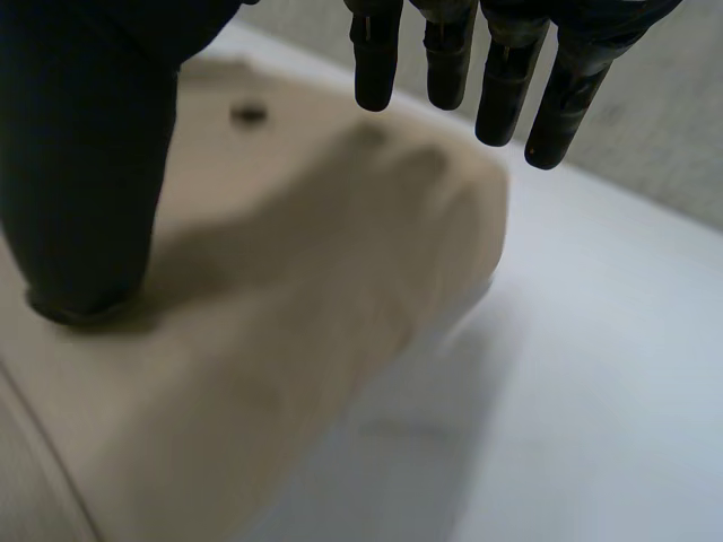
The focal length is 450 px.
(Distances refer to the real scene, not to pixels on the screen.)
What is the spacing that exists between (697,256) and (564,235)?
0.556 ft

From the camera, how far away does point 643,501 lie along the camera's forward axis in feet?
0.590

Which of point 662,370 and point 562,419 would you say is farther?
point 662,370

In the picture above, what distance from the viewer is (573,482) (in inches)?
7.04

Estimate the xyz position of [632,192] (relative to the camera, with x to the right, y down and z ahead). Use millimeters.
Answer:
(336, -92, 541)

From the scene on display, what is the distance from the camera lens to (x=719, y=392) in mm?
255

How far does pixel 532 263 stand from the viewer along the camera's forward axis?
32.8cm

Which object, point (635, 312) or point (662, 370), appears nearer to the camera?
point (662, 370)

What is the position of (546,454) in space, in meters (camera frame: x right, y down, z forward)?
(0.080, 0.079, 0.187)

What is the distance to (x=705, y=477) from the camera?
199 mm

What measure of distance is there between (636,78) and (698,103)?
68mm

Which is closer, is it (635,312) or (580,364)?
(580,364)

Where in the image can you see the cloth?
(294,294)

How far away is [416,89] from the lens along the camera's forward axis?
2.115 ft

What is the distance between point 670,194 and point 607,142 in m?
0.095

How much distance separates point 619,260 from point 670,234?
0.149 m

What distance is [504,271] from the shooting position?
305 millimetres

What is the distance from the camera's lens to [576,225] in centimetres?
42.6
